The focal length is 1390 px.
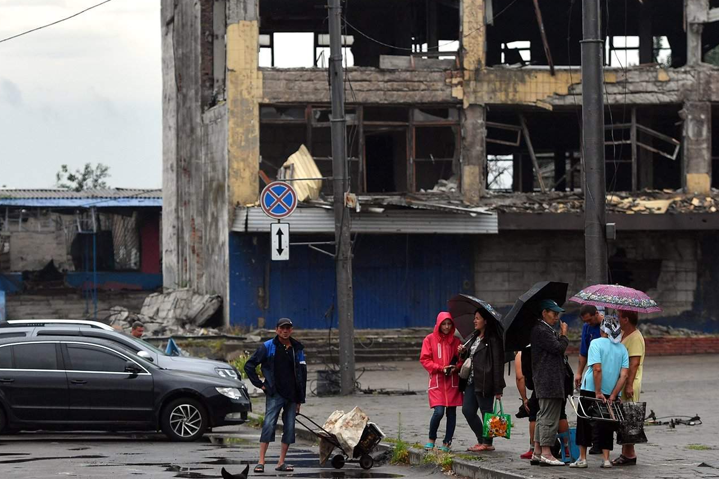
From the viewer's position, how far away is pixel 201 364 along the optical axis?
19.5m

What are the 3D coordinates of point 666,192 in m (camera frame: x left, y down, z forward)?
(-8.03, -1.23, 36.54)

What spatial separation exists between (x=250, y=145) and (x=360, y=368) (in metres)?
6.92

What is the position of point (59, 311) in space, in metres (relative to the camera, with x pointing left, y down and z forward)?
(10.60, 2.55, 48.79)

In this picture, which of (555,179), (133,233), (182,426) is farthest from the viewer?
(133,233)

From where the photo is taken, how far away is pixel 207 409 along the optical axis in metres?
18.4

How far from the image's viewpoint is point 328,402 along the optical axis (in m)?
23.0

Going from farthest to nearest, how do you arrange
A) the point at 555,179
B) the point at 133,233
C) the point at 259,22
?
the point at 133,233
the point at 555,179
the point at 259,22

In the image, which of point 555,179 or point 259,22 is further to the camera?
point 555,179

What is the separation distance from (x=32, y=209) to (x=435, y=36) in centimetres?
1818

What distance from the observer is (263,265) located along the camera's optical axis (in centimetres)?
3548

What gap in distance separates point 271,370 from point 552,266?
74.0ft

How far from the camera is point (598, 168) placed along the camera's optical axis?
16.3 metres

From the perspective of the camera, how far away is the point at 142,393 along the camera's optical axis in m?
18.4

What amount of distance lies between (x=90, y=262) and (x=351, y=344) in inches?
1059

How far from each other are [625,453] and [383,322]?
22.0 metres

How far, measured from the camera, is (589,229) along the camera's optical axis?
1653cm

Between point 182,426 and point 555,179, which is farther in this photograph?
point 555,179

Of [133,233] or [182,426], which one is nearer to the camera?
[182,426]

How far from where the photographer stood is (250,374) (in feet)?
47.4

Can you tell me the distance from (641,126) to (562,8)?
482cm

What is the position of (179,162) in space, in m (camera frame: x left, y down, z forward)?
(5.54, -2.38, 42.54)

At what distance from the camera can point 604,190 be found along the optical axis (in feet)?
52.3
